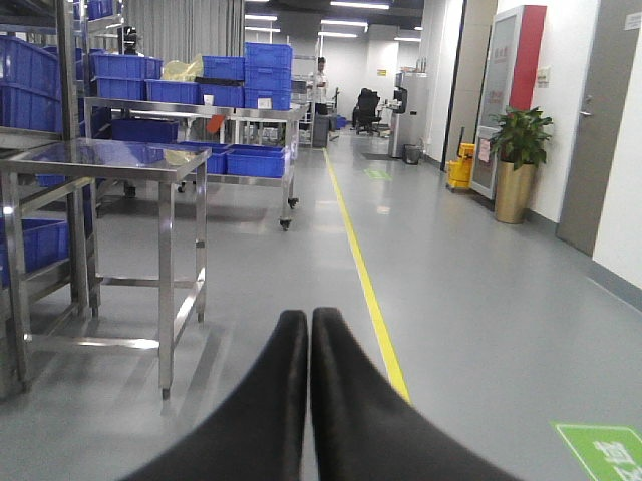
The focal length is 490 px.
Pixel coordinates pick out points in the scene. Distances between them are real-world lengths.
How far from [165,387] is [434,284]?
5.554 feet

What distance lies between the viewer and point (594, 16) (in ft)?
11.921

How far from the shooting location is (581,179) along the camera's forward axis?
11.925 feet

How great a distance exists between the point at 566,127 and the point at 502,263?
138.4 centimetres

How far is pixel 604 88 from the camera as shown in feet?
11.246

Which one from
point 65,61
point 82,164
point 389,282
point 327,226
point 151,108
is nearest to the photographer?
point 82,164

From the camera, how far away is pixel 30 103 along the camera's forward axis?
179.2 cm

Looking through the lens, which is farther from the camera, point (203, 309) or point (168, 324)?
point (203, 309)

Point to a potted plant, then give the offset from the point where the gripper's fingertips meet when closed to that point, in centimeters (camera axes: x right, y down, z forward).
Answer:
(516, 160), offset (172.8, -52.2, 414.1)

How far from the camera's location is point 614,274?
2884 millimetres

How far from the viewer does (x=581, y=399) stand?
1815 millimetres

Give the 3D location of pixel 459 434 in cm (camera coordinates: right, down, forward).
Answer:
(46.2, 68.3, 157.9)

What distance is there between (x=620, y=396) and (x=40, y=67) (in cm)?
246.8

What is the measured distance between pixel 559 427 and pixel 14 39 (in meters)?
2.201

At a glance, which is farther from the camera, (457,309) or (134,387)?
(457,309)

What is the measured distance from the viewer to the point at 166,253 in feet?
4.931

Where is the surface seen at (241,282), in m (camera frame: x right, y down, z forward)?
(-0.384, 0.341, 2.647)

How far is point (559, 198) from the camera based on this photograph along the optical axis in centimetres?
395.0
